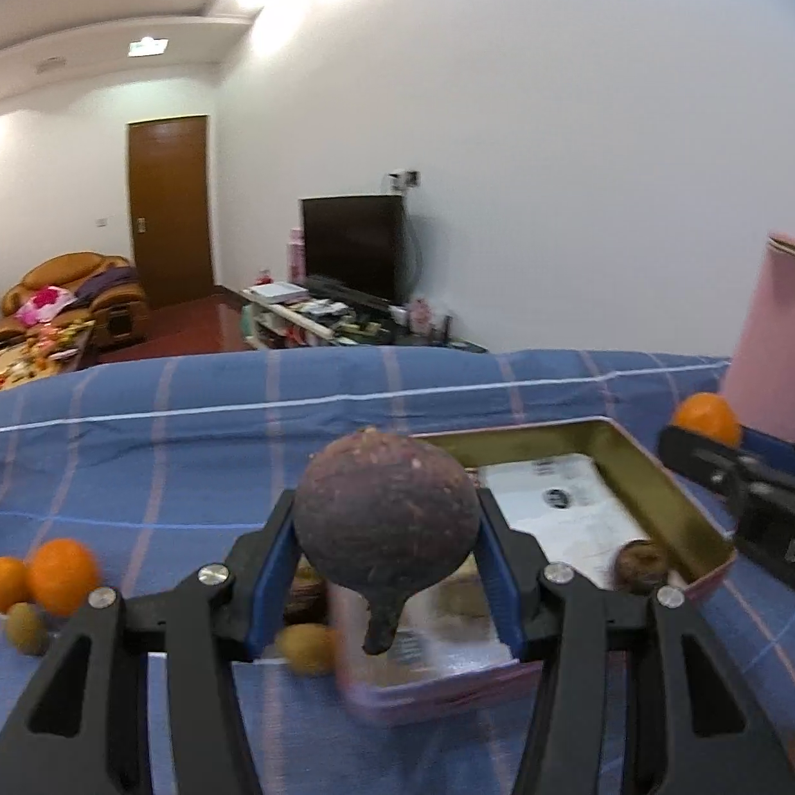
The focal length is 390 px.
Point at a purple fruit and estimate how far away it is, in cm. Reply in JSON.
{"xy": [384, 509], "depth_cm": 8.8}
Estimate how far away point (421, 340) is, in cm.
133.2
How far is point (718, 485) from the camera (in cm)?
10.1
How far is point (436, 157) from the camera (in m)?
1.329
